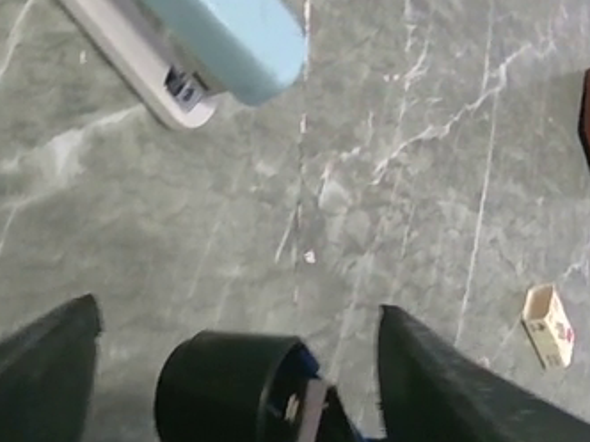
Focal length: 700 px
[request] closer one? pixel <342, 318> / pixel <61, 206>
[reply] Pixel <61, 206>.
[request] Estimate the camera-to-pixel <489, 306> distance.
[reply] Approx. 43.5 centimetres.
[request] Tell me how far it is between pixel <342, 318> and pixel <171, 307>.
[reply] Approx. 10.0 centimetres.
